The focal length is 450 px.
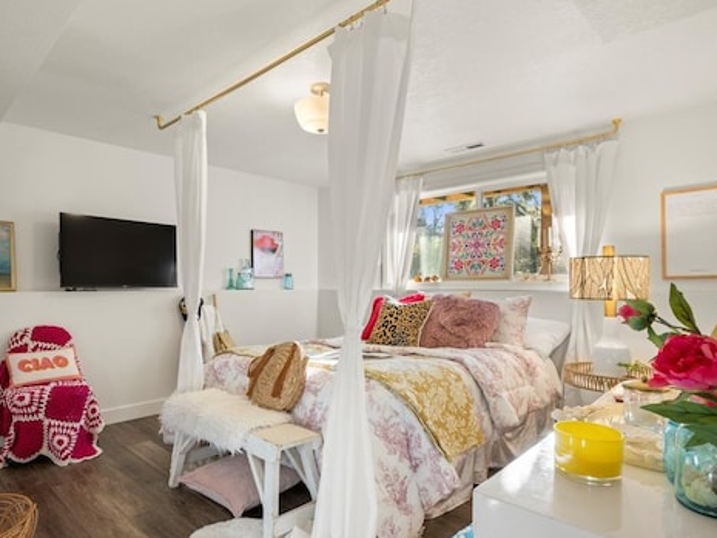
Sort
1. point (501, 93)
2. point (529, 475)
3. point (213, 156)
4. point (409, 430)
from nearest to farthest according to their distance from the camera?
1. point (529, 475)
2. point (409, 430)
3. point (501, 93)
4. point (213, 156)

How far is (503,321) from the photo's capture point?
3.44 m

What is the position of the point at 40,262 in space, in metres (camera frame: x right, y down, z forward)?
(-2.50, -0.05, 3.30)

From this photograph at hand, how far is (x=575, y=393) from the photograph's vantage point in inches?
131

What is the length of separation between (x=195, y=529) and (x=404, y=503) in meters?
1.01

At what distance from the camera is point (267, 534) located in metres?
1.87

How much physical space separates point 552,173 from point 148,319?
3594mm

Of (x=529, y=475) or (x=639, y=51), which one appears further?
(x=639, y=51)

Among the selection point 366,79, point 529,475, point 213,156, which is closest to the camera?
point 529,475

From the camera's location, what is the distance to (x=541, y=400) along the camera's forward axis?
3.10m

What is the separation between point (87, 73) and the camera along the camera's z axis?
2456 mm

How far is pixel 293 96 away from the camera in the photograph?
2.86 meters

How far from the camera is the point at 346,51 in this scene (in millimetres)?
1818

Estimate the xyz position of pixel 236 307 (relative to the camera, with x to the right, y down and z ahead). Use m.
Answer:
(-1.26, 0.40, 4.45)

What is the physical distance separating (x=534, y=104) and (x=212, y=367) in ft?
8.99

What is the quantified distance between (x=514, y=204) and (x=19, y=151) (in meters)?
4.06

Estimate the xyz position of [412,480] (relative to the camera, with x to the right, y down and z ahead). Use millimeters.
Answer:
(255, 1028, 2145)

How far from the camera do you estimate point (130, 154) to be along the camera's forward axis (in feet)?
12.6

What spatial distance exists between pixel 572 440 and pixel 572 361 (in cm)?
275

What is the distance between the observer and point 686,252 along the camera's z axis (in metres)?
3.20

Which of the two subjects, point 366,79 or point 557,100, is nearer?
point 366,79

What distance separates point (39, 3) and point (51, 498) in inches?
93.5

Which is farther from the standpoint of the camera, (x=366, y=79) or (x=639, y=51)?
(x=639, y=51)
